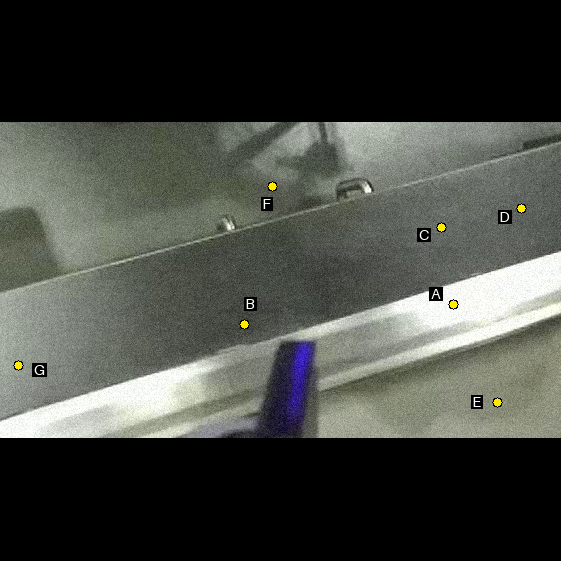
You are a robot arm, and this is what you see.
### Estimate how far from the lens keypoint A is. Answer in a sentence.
Keypoint A sits 15.9 inches from the camera.

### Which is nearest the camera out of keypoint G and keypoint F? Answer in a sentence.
Of the two, keypoint G and keypoint F, the one nearest the camera is keypoint G.

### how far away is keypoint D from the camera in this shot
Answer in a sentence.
Keypoint D appears at a camera distance of 16.8 inches.

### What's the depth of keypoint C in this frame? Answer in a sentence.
From the viewpoint of this photo, keypoint C is 16.6 inches away.

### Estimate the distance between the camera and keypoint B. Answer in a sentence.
Keypoint B is at a depth of 16.1 inches.

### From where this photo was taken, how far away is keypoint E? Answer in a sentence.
The distance between the camera and keypoint E comes out to 21.9 inches.

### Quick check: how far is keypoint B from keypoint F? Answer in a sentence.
The distance separating keypoint B and keypoint F is roughly 23.0 inches.

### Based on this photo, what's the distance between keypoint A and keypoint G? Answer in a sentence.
The 3D distance between keypoint A and keypoint G comes to 8.5 inches.

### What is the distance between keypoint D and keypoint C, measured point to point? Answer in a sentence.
As the crow flies, keypoint D to keypoint C is 1.9 inches.

